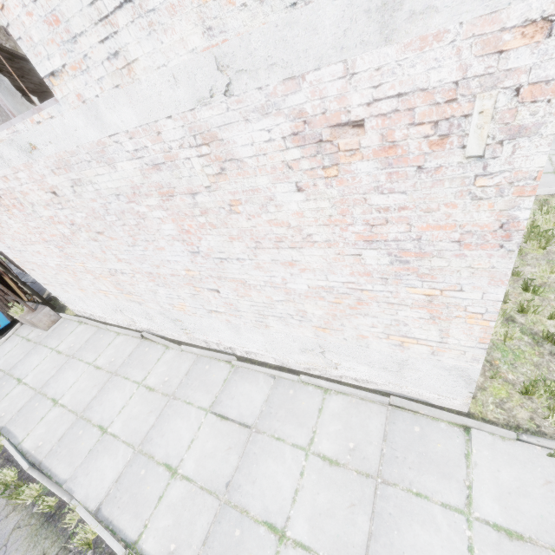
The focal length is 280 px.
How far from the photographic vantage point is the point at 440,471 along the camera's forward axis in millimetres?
3551

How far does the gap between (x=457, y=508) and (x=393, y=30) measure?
467 centimetres

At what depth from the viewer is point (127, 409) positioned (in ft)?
18.8

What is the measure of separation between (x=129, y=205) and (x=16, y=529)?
5795 mm

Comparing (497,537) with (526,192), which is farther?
(497,537)

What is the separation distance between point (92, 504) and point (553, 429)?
6.81 m

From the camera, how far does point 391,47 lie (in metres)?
1.57

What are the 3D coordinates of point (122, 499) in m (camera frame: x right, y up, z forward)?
(-2.50, -3.57, 4.48)

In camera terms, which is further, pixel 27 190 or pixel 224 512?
pixel 27 190

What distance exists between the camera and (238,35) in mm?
1825

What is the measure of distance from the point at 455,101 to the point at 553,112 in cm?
49

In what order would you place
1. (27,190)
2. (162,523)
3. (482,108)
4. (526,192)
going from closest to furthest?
(482,108)
(526,192)
(162,523)
(27,190)

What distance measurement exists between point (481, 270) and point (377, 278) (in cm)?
86

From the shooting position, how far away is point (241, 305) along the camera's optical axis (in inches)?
171

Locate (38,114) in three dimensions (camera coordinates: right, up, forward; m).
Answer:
(-2.67, 1.83, 3.10)

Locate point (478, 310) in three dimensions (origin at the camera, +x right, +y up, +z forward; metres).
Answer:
(1.88, -0.31, 2.61)

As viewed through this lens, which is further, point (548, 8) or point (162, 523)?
point (162, 523)

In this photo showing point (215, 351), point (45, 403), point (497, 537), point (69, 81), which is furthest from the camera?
point (45, 403)

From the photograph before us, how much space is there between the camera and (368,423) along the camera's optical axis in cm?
420

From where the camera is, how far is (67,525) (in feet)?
14.2

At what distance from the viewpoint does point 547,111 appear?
1.50 meters

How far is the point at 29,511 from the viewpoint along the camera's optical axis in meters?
4.80

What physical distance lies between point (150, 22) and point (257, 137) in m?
1.05
